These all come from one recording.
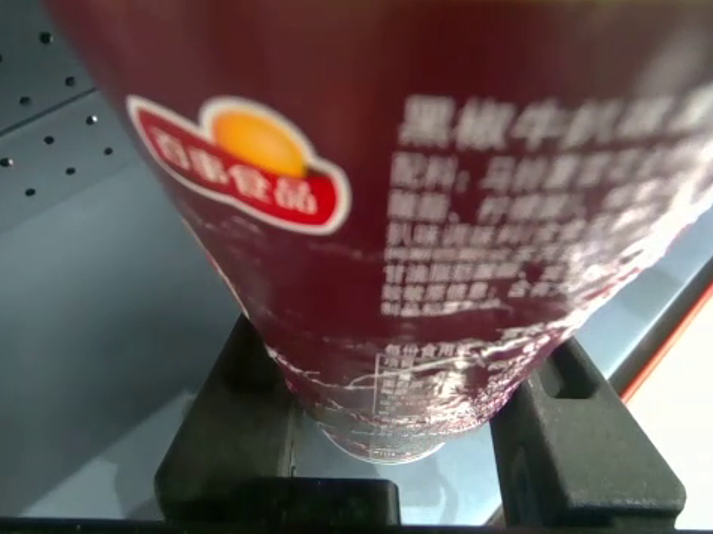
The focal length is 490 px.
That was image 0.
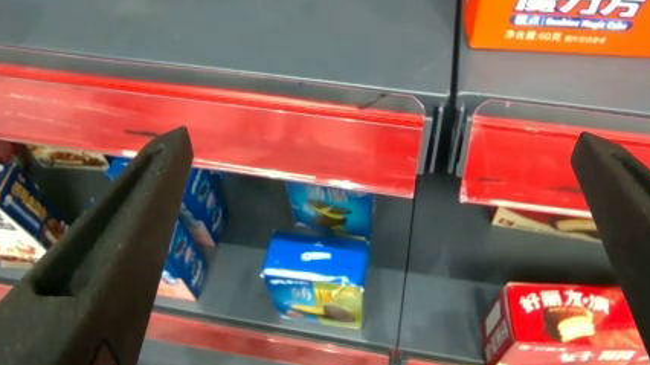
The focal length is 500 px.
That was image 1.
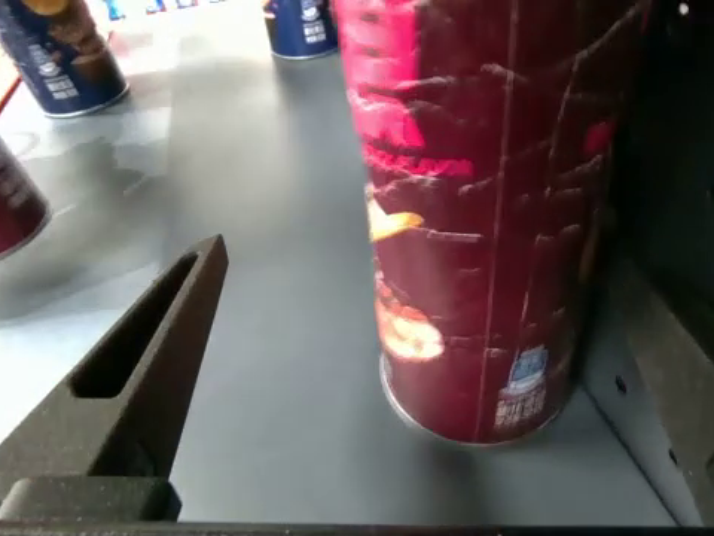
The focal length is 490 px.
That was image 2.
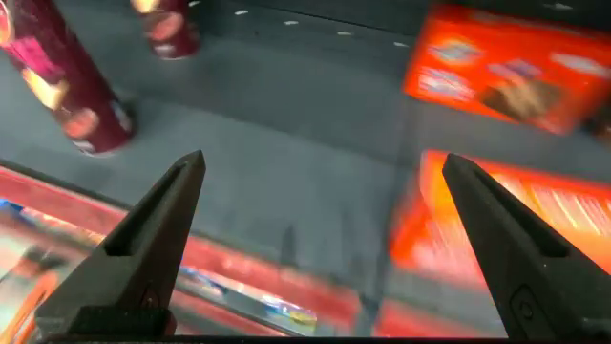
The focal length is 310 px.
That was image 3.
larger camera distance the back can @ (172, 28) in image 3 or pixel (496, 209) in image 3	the back can @ (172, 28) in image 3
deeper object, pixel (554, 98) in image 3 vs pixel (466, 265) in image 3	pixel (554, 98) in image 3
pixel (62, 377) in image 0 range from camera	23.3 cm
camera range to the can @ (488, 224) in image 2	10.1 cm
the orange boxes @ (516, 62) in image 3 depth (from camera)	33.8 cm
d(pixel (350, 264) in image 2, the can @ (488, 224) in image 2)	15.2 cm
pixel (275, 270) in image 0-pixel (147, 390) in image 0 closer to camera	pixel (275, 270) in image 0
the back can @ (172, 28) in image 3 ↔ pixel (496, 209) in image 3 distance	44.1 cm
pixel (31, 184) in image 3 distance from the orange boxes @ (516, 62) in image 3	52.7 cm
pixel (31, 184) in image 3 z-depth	31.7 cm
